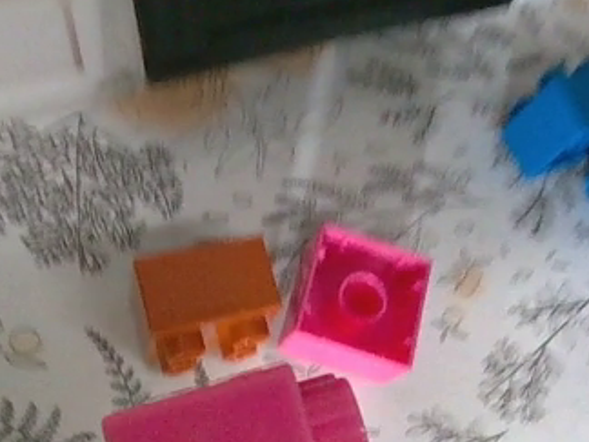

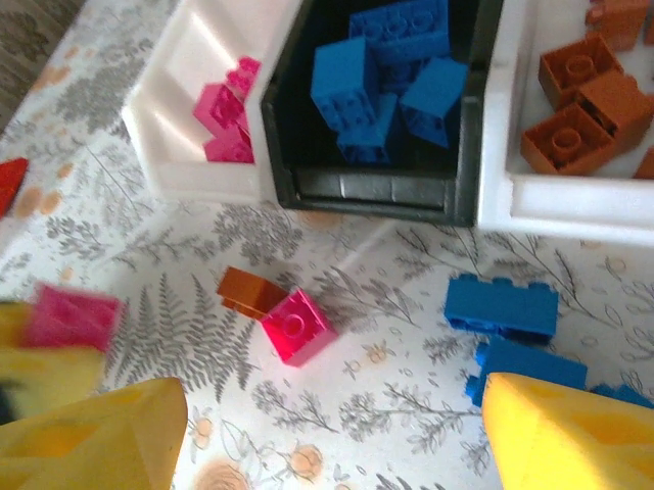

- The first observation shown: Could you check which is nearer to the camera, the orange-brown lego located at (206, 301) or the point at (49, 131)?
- The orange-brown lego located at (206, 301)
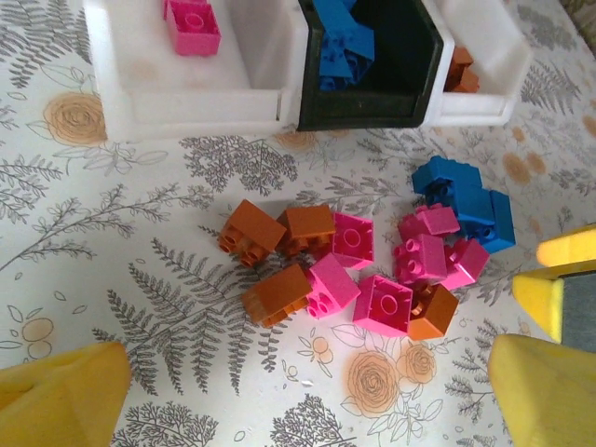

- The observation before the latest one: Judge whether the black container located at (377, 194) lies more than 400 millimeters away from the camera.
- Nope
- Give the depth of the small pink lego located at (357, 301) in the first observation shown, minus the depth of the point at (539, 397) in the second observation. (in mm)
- 106 millimeters
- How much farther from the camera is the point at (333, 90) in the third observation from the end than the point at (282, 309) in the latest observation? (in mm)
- 32 millimeters
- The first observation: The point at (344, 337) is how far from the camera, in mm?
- 176 millimeters
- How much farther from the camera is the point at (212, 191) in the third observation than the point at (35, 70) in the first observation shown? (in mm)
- 74 millimeters
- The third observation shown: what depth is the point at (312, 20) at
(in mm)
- 227 millimeters
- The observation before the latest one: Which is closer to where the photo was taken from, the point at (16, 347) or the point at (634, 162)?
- The point at (16, 347)
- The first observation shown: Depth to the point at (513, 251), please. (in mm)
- 226 millimeters
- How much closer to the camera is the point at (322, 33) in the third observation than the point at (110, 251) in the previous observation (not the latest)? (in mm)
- 119 millimeters
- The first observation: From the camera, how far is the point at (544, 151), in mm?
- 227 millimeters
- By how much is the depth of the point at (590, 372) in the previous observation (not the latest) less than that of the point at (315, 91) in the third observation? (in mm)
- 61 millimeters
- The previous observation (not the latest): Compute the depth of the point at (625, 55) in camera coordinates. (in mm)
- 234 millimeters
